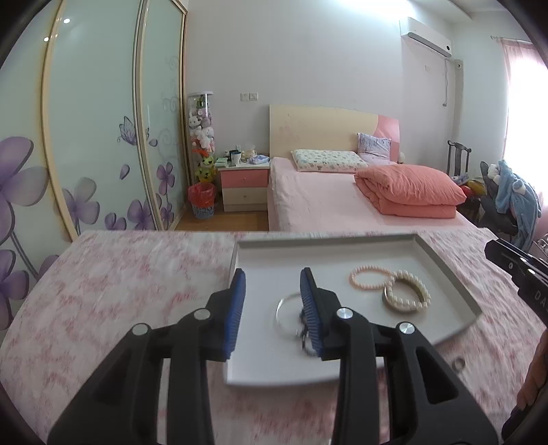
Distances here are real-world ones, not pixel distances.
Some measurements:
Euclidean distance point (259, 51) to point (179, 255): 7.1 feet
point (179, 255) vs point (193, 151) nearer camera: point (179, 255)
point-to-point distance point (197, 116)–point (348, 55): 5.6 feet
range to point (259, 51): 5.2 feet
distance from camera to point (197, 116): 5.5 feet
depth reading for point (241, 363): 0.6 feet
